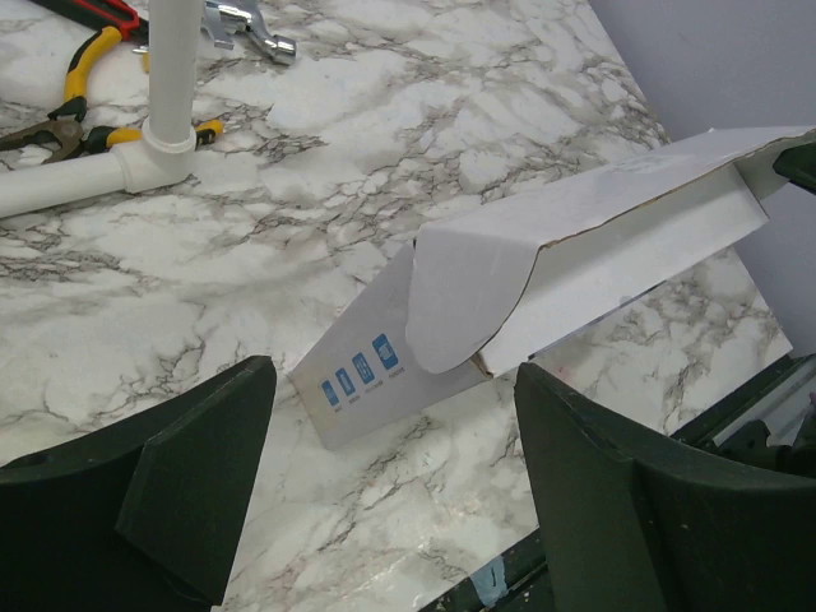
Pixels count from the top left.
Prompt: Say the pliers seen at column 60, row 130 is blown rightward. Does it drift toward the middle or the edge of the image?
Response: the middle

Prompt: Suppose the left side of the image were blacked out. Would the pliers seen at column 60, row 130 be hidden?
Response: yes

